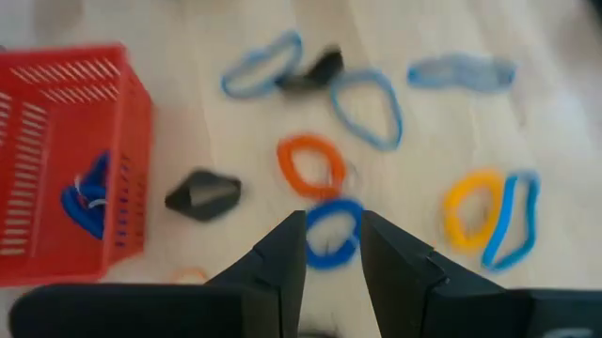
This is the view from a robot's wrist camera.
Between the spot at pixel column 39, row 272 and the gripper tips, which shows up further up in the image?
the gripper tips
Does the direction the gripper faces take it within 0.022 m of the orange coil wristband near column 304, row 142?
yes
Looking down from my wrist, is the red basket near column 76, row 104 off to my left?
yes
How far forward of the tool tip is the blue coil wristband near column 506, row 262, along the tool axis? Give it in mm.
about 75 mm
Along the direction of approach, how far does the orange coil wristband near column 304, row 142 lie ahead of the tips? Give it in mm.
about 130 mm
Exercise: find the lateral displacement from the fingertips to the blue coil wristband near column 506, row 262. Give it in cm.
right 12.7 cm
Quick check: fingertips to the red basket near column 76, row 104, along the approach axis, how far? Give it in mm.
about 160 mm
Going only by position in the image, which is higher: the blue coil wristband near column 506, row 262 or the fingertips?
the fingertips
